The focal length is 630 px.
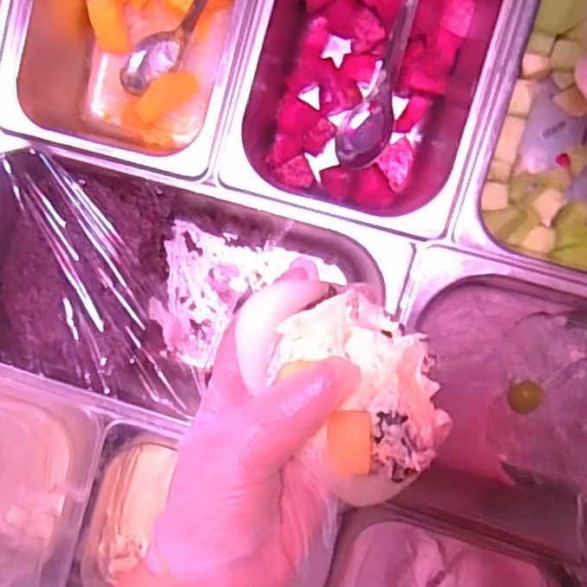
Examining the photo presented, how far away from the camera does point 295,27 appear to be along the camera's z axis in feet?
1.601

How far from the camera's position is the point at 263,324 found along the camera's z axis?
31.4cm

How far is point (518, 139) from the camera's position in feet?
1.462

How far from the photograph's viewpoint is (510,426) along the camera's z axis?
0.523 m

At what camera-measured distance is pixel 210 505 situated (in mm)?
282

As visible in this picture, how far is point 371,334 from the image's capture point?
330mm

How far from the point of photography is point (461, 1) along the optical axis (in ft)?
1.524

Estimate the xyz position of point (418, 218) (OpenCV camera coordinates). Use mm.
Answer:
(80, -49, 421)

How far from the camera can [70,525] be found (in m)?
0.446

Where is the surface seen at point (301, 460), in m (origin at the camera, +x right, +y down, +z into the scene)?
(0.003, 0.083, 0.318)

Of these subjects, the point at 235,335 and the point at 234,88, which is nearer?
the point at 235,335

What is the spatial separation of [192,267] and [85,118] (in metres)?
0.154

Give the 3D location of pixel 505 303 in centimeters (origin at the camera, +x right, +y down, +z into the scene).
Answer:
(15.2, 0.6, 47.6)

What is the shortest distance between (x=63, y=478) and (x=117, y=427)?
0.056 m

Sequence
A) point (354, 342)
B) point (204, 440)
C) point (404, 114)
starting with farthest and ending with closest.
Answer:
point (404, 114)
point (354, 342)
point (204, 440)

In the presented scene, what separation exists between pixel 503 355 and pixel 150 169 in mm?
309

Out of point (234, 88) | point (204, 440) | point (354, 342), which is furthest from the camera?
point (234, 88)

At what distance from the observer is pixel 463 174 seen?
0.414 meters

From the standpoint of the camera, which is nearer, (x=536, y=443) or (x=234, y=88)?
(x=234, y=88)

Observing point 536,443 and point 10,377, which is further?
point 536,443

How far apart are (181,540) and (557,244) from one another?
0.340 meters

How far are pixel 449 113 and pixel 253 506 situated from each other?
1.090 feet

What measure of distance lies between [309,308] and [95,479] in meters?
0.229
